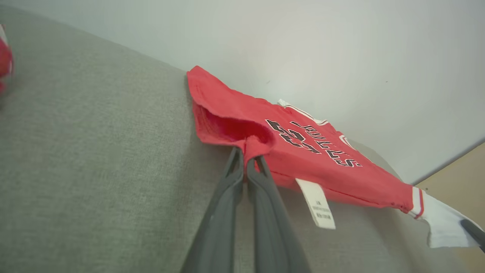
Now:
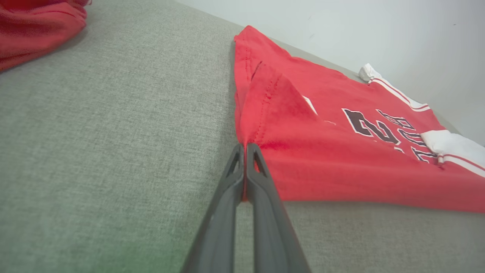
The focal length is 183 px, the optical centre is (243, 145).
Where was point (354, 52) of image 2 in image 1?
[304, 99]
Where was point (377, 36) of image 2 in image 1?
[324, 87]
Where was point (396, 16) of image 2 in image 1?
[339, 72]
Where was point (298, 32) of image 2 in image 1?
[254, 78]
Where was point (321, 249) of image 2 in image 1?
out of view
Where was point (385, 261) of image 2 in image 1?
out of view
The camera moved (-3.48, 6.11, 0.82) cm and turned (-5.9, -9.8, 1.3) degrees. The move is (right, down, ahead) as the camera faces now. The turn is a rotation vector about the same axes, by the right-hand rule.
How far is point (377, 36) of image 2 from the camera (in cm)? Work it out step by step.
Match in image 1: (324, 87)
Lens distortion: too large to triangulate
Depth ~ 50.5 cm
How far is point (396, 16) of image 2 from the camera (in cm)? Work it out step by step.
Match in image 1: (339, 72)
Lens distortion: too large to triangulate
Depth ~ 46.7 cm
